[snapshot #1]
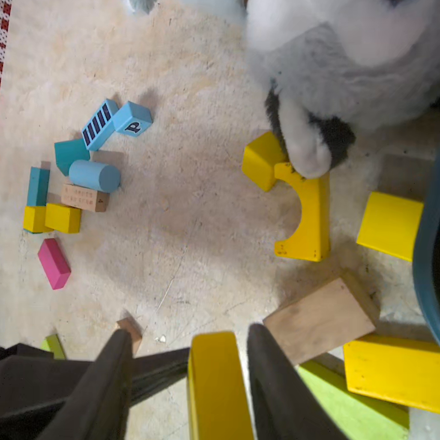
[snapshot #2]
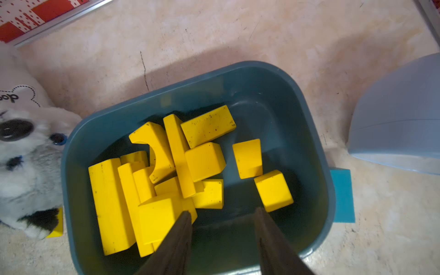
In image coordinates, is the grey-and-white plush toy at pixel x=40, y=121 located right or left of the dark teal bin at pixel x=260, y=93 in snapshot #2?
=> Left
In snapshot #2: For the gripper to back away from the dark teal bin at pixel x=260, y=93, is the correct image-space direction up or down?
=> Down
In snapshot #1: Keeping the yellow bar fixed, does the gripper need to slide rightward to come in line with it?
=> Yes
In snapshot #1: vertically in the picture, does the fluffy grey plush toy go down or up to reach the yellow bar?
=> Down
